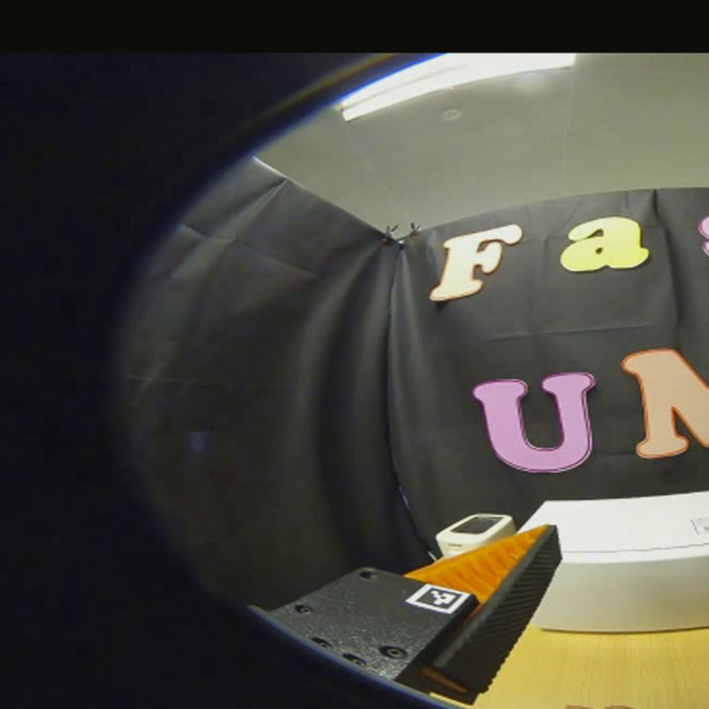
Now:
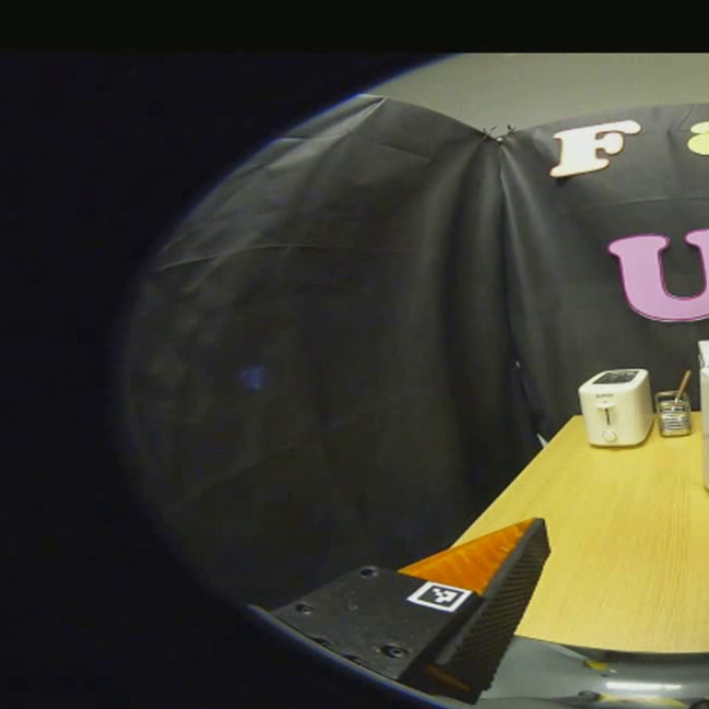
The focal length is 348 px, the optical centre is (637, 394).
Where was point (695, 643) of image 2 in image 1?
out of view
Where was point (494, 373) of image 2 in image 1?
[378, 506]
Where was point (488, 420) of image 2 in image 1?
[376, 547]
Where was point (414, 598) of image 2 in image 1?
on the gripper
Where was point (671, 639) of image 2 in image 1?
out of view
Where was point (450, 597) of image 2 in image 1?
on the gripper
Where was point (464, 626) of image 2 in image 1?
on the gripper
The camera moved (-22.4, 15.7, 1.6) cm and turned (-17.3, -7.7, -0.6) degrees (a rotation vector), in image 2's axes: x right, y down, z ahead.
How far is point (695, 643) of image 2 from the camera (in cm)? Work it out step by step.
In image 1: out of view, so can't triangulate
Depth: about 24.9 cm
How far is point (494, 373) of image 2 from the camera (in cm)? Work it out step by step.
In image 1: (378, 506)
Lens distortion: too large to triangulate
Depth: about 83.9 cm
